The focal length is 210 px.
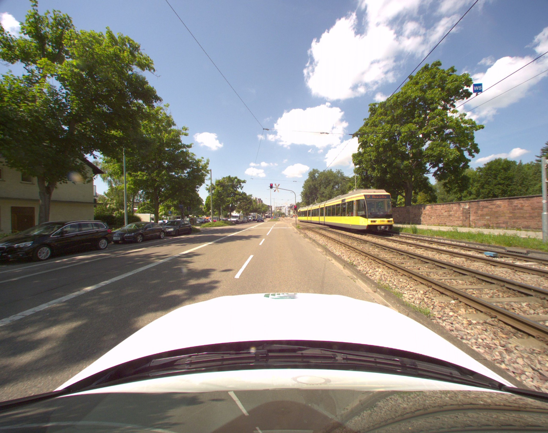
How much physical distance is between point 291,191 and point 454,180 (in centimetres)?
1972

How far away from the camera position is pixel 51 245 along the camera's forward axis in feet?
28.8

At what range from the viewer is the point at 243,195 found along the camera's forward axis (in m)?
50.4

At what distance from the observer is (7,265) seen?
25.4 feet

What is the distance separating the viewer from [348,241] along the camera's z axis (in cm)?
1242

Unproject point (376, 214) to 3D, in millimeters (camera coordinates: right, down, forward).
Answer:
(8044, -61, 16682)

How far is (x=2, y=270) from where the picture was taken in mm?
7087

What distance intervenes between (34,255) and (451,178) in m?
31.9

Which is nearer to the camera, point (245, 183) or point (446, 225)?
point (446, 225)

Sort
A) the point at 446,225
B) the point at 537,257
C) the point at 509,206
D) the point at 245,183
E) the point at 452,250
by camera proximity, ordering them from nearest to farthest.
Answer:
the point at 537,257
the point at 452,250
the point at 509,206
the point at 446,225
the point at 245,183

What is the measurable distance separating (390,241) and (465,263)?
5566 millimetres

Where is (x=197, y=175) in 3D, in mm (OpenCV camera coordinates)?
(-8570, -4156, 21818)

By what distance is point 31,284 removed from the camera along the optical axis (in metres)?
5.01

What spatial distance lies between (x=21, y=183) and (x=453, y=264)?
2695 cm

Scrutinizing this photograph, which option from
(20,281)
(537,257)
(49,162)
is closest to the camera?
(20,281)

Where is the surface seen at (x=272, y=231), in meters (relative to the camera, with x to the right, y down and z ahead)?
(-0.53, 1.66, 20.77)

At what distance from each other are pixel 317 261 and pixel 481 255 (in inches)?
242

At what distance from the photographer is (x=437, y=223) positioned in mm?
19007

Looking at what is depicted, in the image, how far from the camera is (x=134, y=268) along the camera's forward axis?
608 centimetres

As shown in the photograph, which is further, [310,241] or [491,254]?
[310,241]

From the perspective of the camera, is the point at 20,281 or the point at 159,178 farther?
the point at 159,178

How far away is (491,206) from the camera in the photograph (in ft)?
46.3

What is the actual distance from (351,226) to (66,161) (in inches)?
729
